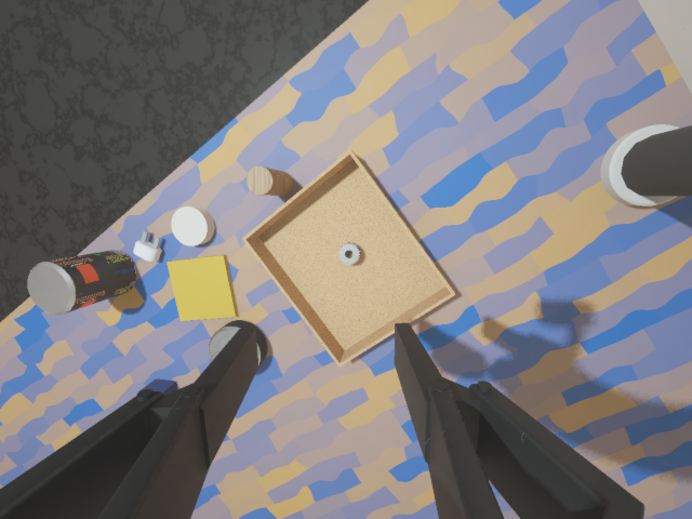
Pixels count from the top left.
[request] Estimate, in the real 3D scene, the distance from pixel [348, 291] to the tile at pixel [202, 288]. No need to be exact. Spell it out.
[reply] Two hundred thirty-one millimetres
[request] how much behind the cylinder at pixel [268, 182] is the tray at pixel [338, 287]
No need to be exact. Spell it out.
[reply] Eighty-six millimetres
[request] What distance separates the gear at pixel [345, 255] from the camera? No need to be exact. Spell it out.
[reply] Four hundred forty-three millimetres
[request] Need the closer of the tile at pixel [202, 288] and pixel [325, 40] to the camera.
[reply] Pixel [325, 40]
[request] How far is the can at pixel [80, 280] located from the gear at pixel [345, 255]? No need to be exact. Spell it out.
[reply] Three hundred fifty-nine millimetres
